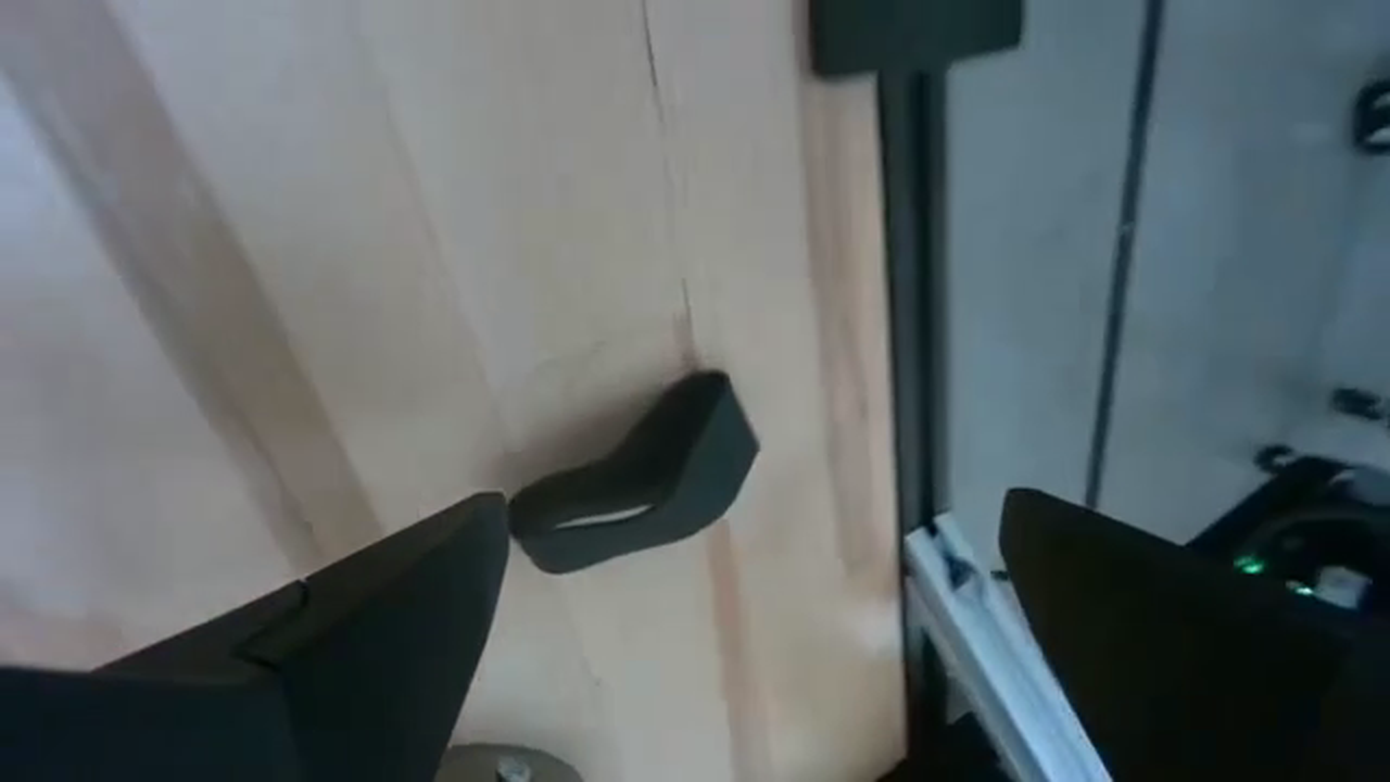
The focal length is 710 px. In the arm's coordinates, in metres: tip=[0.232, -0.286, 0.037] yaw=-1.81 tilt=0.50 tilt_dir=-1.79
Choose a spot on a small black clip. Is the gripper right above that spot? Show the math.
Small black clip: pixel (637, 472)
Going straight down, the gripper lands at: (626, 412)
Gap right in the image ≈ -0.002 m
Gap up in the image ≈ -0.011 m
Image right, in the arm's axes = (cos(yaw), sin(yaw)) = (cos(-1.81), sin(-1.81)) = (-0.237, -0.972)
Image up, in the arm's axes = (-sin(yaw), cos(yaw)) = (0.972, -0.237)
Move = gap right × image right + gap up × image up = -0.002 × (-0.237, -0.972) + (-0.011) × (0.972, -0.237) = (-0.010, 0.005) m
Goal = tip + move = (0.232, -0.286) + (-0.010, 0.005) = (0.222, -0.281) m
Distance to move = √((-0.010)² + 0.005²) = 0.011 m
Lined up (within 0.02 m)? 0.011 < 0.02, so yes
